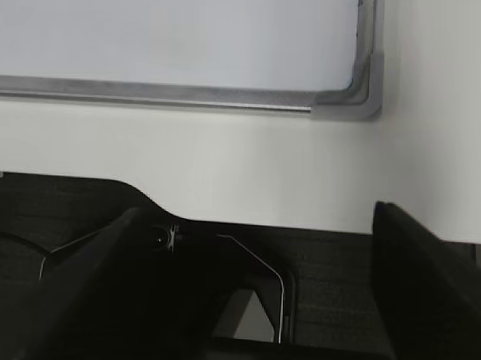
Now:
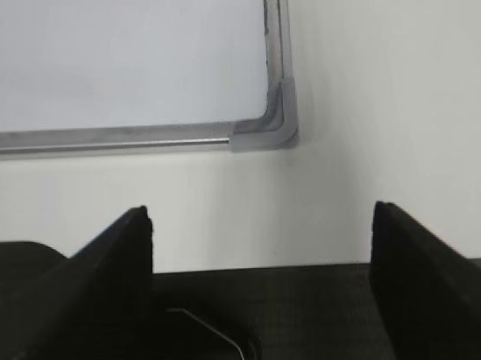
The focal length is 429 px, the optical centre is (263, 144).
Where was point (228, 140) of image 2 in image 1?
[310, 110]
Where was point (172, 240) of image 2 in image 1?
[247, 197]
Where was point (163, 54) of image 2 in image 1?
[252, 15]
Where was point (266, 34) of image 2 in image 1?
[360, 6]
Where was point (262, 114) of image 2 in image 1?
[346, 86]
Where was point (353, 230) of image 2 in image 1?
[423, 210]
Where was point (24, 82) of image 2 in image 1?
[119, 33]
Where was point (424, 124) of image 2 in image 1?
out of view
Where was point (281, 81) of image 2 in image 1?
[370, 55]
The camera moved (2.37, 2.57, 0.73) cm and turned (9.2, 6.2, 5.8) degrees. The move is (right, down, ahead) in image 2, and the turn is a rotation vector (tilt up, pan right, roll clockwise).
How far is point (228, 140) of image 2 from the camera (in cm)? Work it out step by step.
Same point in image 1: (310, 110)
Lens distortion: small
Without the rotation = (310, 110) rotated by (-9.2, -6.2, -5.8) degrees = (263, 177)
Parallax in y = 177 - 140 = 37 px
Pixels from centre = 177 - 144 = 33 px
Depth = (focal length × move down - pixels from centre × move ahead) / parallax = (429 × 2.57 - 33 × 0.73) / 37 = (1102.53 - 24.09) / 37 = 1078.44 / 37 = 29.1 cm
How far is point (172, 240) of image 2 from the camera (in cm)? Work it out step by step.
Same point in image 1: (247, 197)
Lens distortion: small
Without the rotation = (247, 197) rotated by (-9.2, -6.2, -5.8) degrees = (208, 274)
Parallax in x = 208 - 172 = 36 px
Pixels from centre = 208 - 263 = -55 px
Depth = (focal length × move right - pixels from centre × move ahead) / parallax = (429 × 2.37 - (-55) × 0.73) / 36 = (1016.73 - (-40.15)) / 36 = 1056.88 / 36 = 29.4 cm
